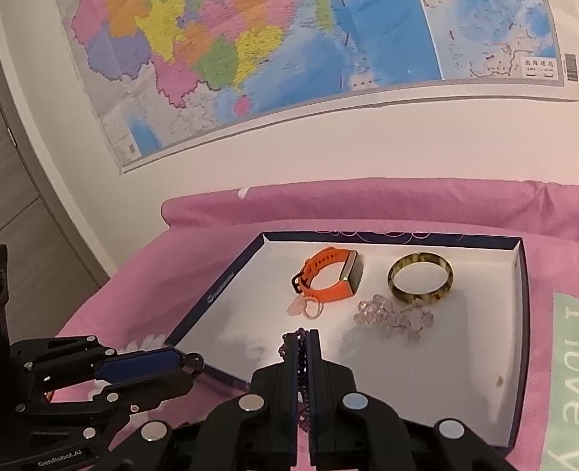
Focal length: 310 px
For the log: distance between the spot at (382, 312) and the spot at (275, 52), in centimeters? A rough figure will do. It comes to 33 cm.
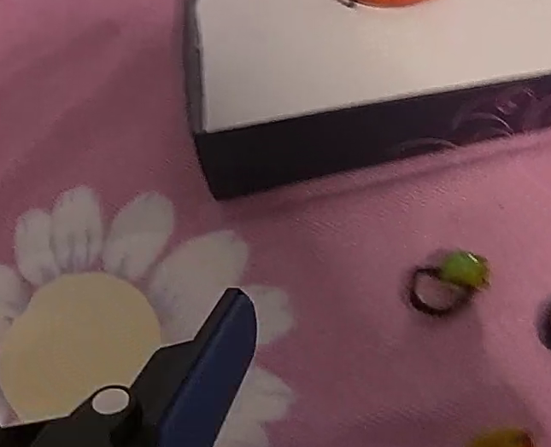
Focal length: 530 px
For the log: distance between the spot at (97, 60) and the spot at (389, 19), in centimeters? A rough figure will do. It comes to 16 cm.
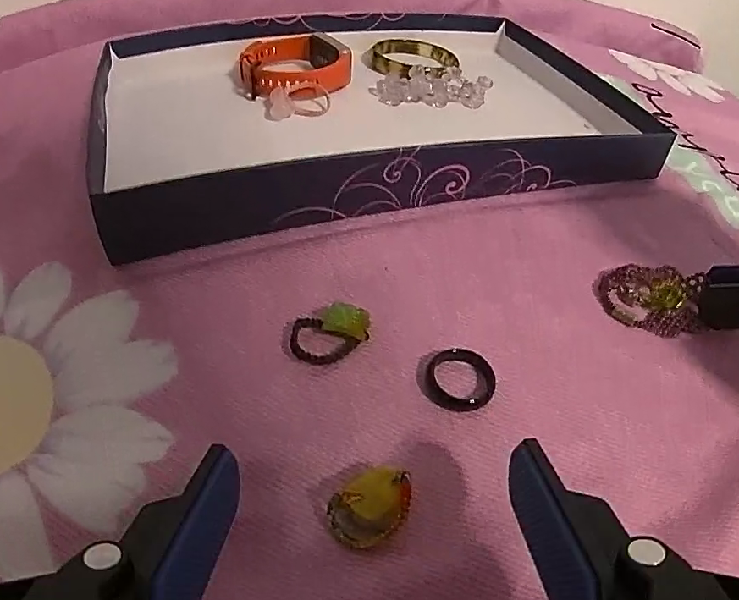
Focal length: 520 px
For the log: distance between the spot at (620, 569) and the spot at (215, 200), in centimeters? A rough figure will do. It comes to 16 cm.
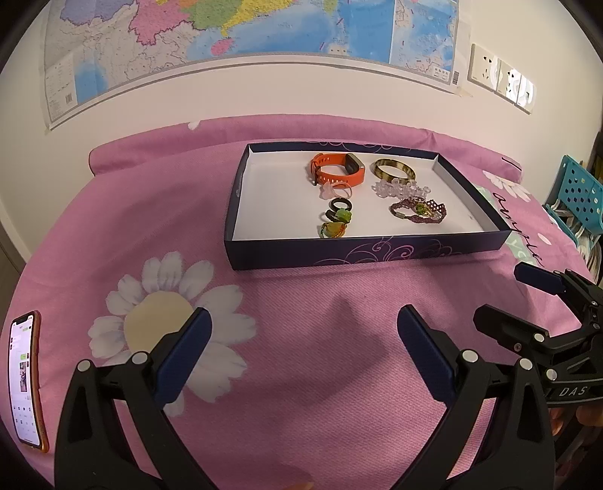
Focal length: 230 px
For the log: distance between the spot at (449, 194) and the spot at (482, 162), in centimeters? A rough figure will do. It comes to 26 cm.
